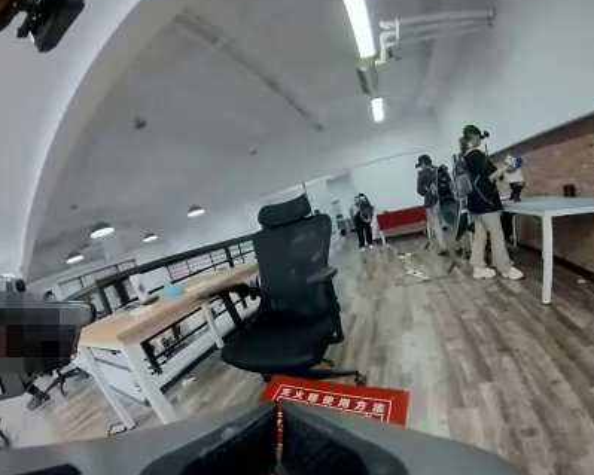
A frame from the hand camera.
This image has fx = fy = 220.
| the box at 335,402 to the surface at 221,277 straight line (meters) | 1.09 |
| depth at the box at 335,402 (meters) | 0.42 |
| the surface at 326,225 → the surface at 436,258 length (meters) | 2.81 |
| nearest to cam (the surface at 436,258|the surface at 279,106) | surface at 436,258 |
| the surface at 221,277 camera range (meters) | 1.34 |
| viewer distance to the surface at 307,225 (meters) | 1.34 |
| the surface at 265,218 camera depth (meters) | 1.44 |
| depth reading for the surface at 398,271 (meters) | 3.03 |
